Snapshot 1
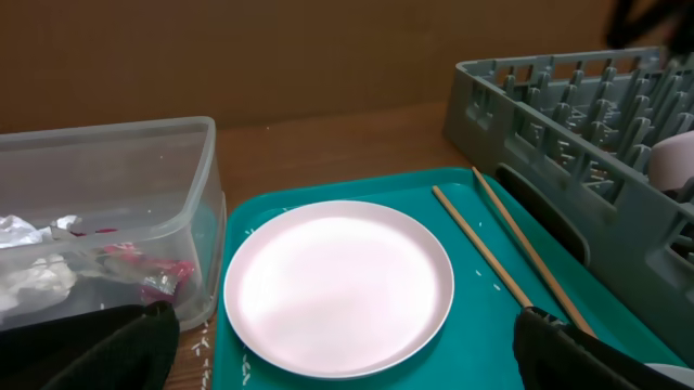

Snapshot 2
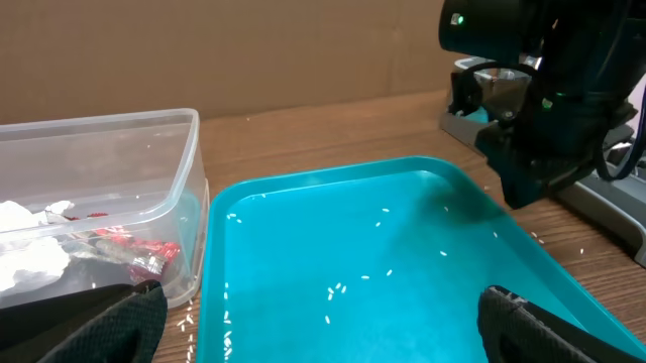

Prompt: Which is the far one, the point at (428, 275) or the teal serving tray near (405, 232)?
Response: teal serving tray near (405, 232)

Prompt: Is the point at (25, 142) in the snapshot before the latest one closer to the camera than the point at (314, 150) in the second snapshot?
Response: Yes.

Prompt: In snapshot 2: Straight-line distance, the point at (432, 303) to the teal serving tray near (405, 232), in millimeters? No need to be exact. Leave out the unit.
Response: 83

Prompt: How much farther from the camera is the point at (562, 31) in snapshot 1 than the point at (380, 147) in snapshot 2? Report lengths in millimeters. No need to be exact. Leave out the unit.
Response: 154

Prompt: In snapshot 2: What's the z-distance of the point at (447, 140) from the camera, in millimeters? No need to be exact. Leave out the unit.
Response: 498

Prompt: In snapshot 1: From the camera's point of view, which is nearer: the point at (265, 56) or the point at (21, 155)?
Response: point at (21, 155)

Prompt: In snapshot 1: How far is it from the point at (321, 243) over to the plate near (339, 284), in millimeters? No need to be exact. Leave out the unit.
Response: 52

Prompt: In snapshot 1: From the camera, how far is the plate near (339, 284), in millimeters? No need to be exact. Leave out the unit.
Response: 300

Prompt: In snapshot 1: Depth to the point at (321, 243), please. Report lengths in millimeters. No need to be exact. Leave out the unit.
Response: 338

